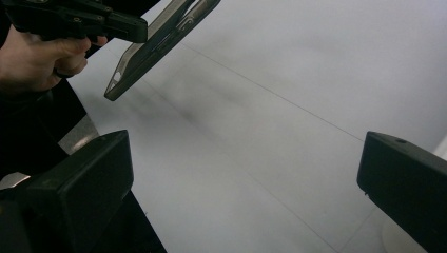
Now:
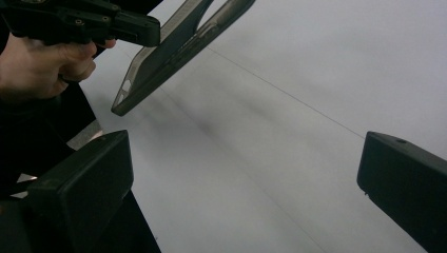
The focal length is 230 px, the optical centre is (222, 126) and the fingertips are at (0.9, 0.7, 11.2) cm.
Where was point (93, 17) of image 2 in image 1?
[89, 16]
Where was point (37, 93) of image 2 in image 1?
[33, 84]
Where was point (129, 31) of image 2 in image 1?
[120, 28]
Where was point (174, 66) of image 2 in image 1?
[159, 52]
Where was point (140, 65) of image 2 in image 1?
[129, 60]
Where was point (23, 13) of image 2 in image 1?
[30, 10]
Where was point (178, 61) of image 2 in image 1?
[163, 48]
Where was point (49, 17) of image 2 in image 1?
[50, 15]
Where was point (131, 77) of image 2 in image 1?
[121, 70]
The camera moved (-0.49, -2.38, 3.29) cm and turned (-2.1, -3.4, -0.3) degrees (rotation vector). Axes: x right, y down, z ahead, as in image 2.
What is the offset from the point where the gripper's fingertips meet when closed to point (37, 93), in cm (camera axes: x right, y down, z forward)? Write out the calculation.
Same point in image 1: (33, 84)
Lens distortion: small
Without the rotation = (33, 84) rotated by (2.1, 3.4, 0.3) degrees = (54, 76)
Parallax in x = 54 − 37 = 17 px
Pixels from centre = 54 − 222 = -168 px
Depth = (focal length × move right − pixels from centre × move ahead) / parallax = (230 × (-0.49) − (-168) × 3.29) / 17 = (-112.7 − (-552.72)) / 17 = 440.02 / 17 = 25.9 cm
Right of the camera ≈ -21.1 cm
Down from the camera ≈ -3.8 cm
From the fingertips = (right, down, depth) − fingertips = (-21.1, -3.8, 25.9) − (0.9, 0.7, 11.2) = (-22.0, -4.5, 14.7) cm
Between the fingers? no
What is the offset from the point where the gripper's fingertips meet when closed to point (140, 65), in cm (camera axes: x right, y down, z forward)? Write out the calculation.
Same point in image 1: (129, 60)
Lens distortion: small
Without the rotation = (129, 60) rotated by (2.1, 3.4, 0.3) degrees = (144, 52)
Parallax in y = 52 − 65 = -13 px
Pixels from centre = 52 − 126 = -74 px
Depth = (focal length × move down − pixels from centre × move ahead) / parallax = (230 × (-2.38) − (-74) × 3.29) / (-13) = (-547.4 − (-243.46)) / (-13) = -303.94 / (-13) = 23.4 cm
Right of the camera = (x − centre x) × depth / focal length = (140 − 222) × 23.4 / 230 = -8.3 cm
Down from the camera = (y − centre y) × depth / focal length = (65 − 126) × 23.4 / 230 = -6.2 cm
From the fingertips = (right, down, depth) − fingertips = (-8.3, -6.2, 23.4) − (0.9, 0.7, 11.2) = (-9.2, -6.9, 12.2) cm
Between the fingers? no
